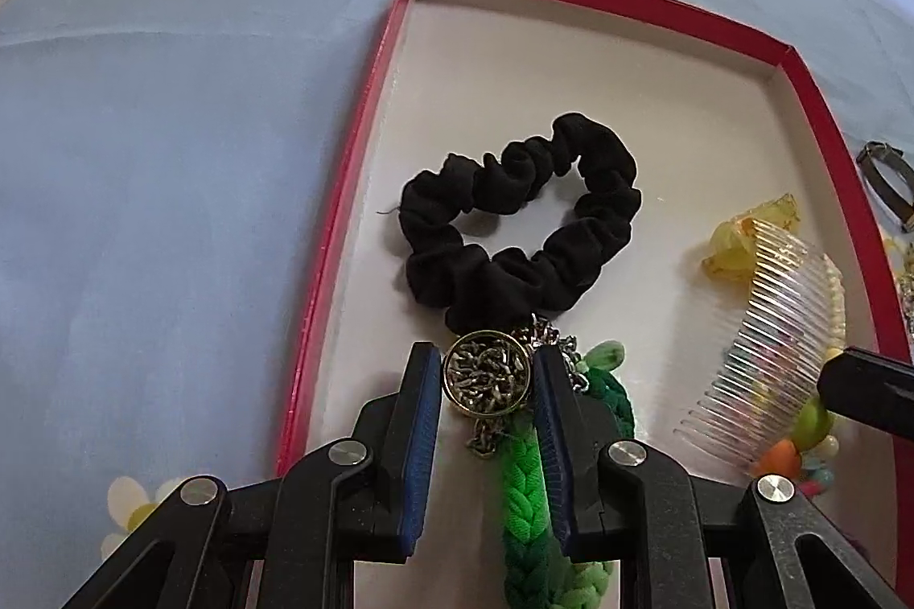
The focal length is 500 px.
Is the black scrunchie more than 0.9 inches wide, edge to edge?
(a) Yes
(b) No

(a)

